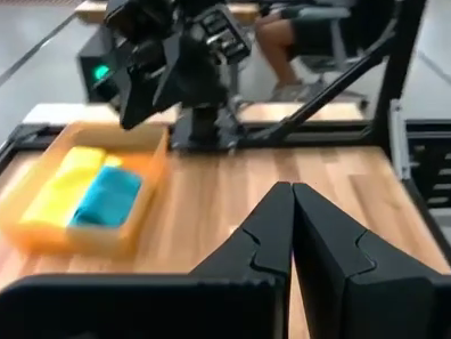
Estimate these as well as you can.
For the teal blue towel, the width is 6.6 centimeters.
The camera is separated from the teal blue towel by 53.0 centimeters.
